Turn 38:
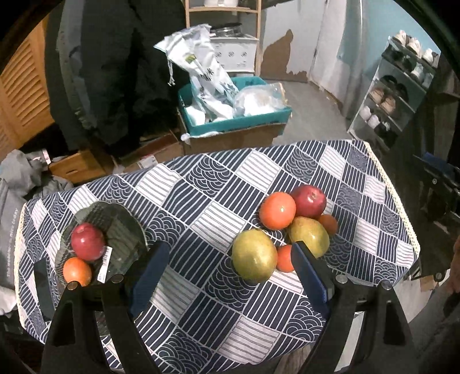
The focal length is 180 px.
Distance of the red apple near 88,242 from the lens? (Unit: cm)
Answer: 22.5 cm
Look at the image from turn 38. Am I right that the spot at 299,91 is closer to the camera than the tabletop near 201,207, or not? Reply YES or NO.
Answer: NO
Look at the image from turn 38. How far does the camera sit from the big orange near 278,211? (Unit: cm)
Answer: 26.9 cm
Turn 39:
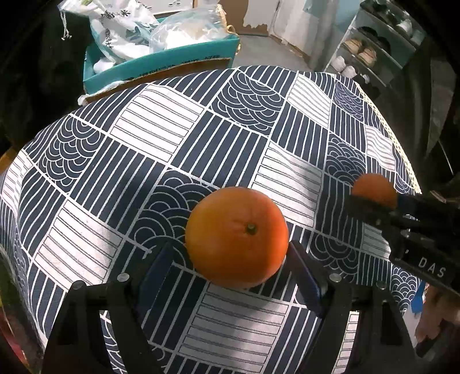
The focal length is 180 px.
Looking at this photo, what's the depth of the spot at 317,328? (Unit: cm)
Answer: 11.1 cm
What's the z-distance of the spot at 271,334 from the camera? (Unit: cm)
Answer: 10.9 cm
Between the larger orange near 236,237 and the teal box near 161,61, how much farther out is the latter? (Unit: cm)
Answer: 16.8 cm
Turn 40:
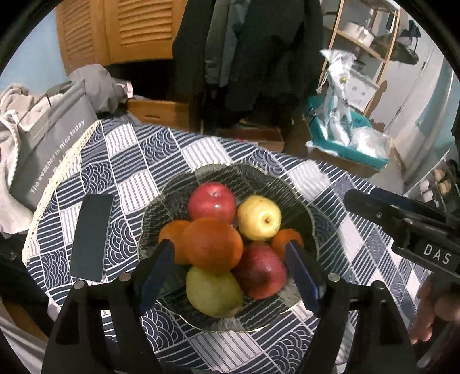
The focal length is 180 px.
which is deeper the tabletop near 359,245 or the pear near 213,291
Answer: the tabletop
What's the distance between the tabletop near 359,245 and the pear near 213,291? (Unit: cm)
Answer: 30.1 cm
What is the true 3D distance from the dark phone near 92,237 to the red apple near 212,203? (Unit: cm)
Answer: 21.6 cm
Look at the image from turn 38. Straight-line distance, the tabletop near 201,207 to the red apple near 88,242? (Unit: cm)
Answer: 22.2 cm
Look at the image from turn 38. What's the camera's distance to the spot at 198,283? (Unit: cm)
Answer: 23.5 cm
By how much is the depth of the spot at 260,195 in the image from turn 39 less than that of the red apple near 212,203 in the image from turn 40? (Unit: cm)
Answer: 12.3 cm
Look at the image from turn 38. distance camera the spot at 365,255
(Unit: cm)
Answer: 27.5 cm
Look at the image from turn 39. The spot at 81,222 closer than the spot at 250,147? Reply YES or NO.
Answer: YES
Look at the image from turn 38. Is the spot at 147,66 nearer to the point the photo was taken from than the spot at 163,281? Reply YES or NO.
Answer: NO
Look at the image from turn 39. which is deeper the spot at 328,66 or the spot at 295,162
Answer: the spot at 328,66
